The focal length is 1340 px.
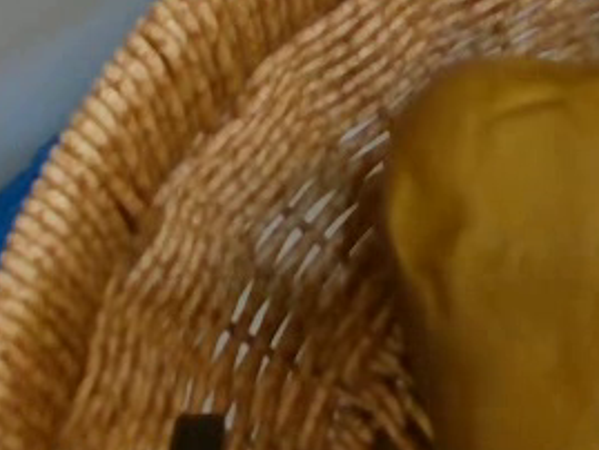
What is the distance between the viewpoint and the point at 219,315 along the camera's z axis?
222mm

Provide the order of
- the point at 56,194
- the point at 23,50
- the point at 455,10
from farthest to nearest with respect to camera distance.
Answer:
the point at 23,50 > the point at 455,10 > the point at 56,194

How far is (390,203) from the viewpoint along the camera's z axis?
200 millimetres

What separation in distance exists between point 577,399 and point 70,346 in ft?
0.235

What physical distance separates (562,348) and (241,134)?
0.194ft

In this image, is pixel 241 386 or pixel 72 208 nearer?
pixel 72 208

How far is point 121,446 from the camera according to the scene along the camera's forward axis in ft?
0.682

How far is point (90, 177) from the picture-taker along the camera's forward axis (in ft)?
0.613

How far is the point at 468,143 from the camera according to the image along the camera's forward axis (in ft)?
0.637

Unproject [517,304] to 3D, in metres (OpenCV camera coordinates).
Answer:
(0.030, 0.011, 0.186)

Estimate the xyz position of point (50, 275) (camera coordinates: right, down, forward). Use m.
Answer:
(-0.035, 0.007, 0.186)

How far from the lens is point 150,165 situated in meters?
0.196

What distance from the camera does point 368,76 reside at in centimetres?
21.6

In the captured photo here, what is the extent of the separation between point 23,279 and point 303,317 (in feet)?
0.203

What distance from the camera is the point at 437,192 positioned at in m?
0.194

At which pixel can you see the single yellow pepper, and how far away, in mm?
[586,379], 182 mm

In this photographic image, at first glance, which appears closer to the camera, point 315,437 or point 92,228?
point 92,228

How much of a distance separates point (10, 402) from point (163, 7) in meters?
0.058
